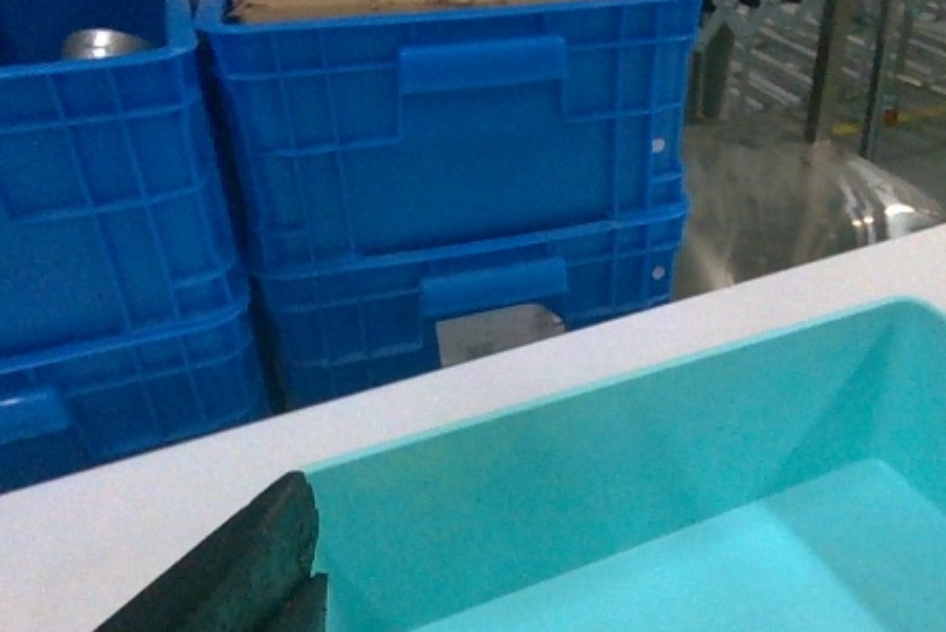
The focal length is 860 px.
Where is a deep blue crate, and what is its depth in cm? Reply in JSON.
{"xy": [460, 124], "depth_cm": 54.4}
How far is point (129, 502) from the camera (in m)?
0.44
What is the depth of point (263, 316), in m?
0.58
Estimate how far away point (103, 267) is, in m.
0.46
